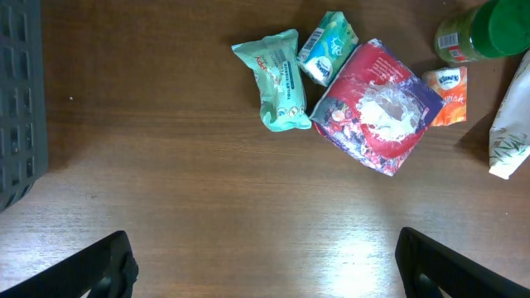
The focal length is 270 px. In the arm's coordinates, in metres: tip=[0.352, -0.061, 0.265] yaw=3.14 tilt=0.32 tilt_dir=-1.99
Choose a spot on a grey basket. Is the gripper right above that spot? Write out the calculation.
Grey basket: at (22, 112)
Spot straight below the gripper: (237, 142)
Error right in the image ≈ -0.225 m
Error up in the image ≈ 0.040 m
Image right, in the arm's axes = (cos(yaw), sin(yaw)) = (cos(3.14), sin(3.14)) = (-1.000, 0.002)
Image up, in the arm's axes = (-sin(yaw), cos(yaw)) = (-0.002, -1.000)
Move = error right × image right + error up × image up = -0.225 × (-1.000, 0.002) + 0.040 × (-0.002, -1.000) = (0.225, -0.040) m
New position = tip + move = (0.352, -0.061) + (0.225, -0.040) = (0.577, -0.101) m
Distance to move = √(0.225² + (-0.040)²) = 0.229 m
Lined up (within 0.02 m)? 0.229 ≥ 0.02, so no
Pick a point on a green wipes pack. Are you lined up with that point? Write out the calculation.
Green wipes pack: at (267, 55)
Spot straight below the gripper: (237, 142)
Error right in the image ≈ 0.035 m
Error up in the image ≈ 0.107 m
Image right, in the arm's axes = (cos(yaw), sin(yaw)) = (cos(3.14), sin(3.14)) = (-1.000, 0.002)
Image up, in the arm's axes = (-sin(yaw), cos(yaw)) = (-0.002, -1.000)
Move = error right × image right + error up × image up = 0.035 × (-1.000, 0.002) + 0.107 × (-0.002, -1.000) = (-0.035, -0.107) m
New position = tip + move = (0.352, -0.061) + (-0.035, -0.107) = (0.317, -0.168) m
Distance to move = √((-0.035)² + (-0.107)²) = 0.113 m
Lined up (within 0.02 m)? 0.113 ≥ 0.02, so no
